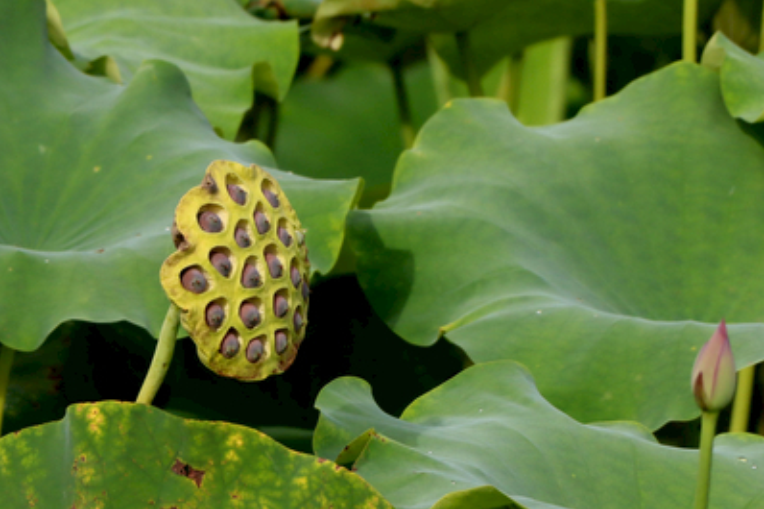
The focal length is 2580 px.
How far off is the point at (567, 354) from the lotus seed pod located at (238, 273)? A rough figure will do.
0.2 meters
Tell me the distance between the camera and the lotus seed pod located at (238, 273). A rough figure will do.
1.3 meters
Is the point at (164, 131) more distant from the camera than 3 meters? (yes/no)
no
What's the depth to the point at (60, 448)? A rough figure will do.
1.3 meters
